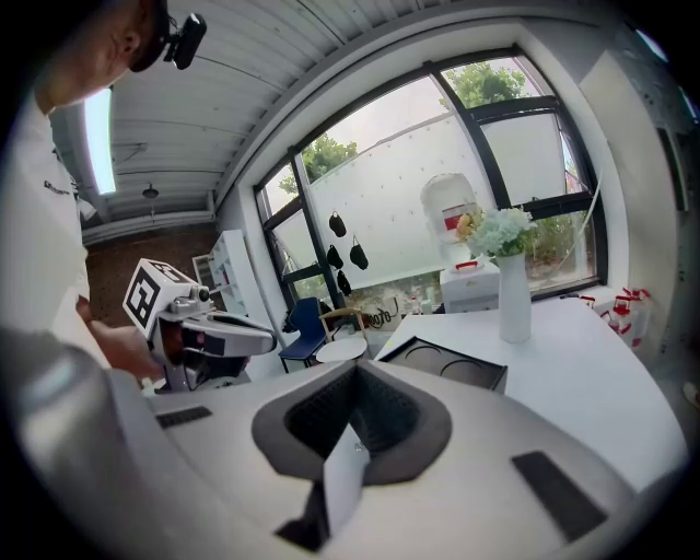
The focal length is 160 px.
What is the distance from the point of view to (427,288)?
57.50 inches

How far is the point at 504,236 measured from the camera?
10.25 inches

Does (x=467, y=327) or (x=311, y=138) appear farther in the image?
(x=311, y=138)

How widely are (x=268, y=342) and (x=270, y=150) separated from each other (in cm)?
227.0

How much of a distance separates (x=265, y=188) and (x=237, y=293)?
1579 millimetres

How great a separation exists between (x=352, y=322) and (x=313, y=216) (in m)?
1.21

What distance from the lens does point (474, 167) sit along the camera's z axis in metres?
0.95

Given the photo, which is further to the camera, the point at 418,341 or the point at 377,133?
the point at 377,133

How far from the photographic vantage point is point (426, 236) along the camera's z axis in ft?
4.23

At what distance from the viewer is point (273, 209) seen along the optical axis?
84.33 inches

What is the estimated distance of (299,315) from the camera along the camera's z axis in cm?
171.5

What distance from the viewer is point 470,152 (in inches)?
36.50

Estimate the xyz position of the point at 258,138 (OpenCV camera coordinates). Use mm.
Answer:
(-1069, -1572, 1369)

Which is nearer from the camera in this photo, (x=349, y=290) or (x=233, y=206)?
(x=349, y=290)

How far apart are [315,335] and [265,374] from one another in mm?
986

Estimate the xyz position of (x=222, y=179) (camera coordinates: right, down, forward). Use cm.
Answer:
(-200.7, -150.2, 190.7)

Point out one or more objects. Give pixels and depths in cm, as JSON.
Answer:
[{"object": "container", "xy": [448, 364], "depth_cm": 28.8}]

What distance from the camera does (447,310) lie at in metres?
0.75
